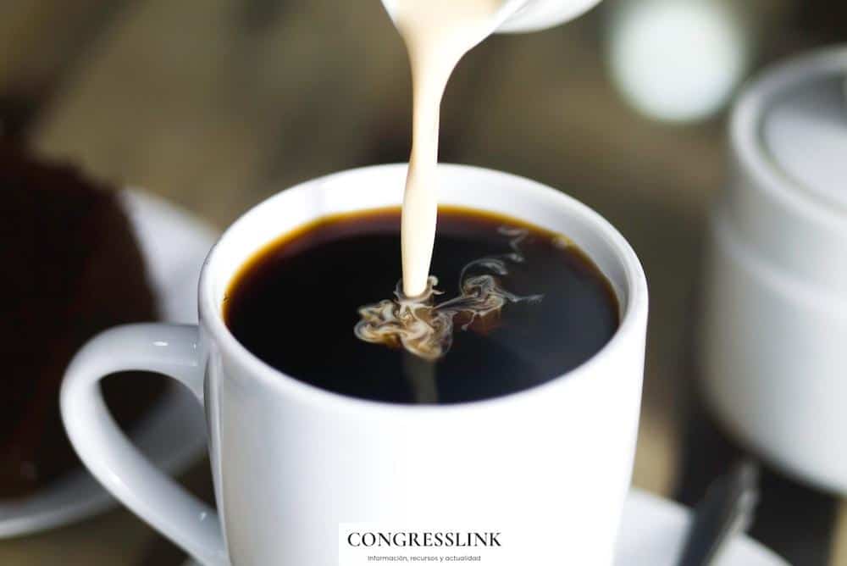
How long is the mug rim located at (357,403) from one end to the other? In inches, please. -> 3.2 inches
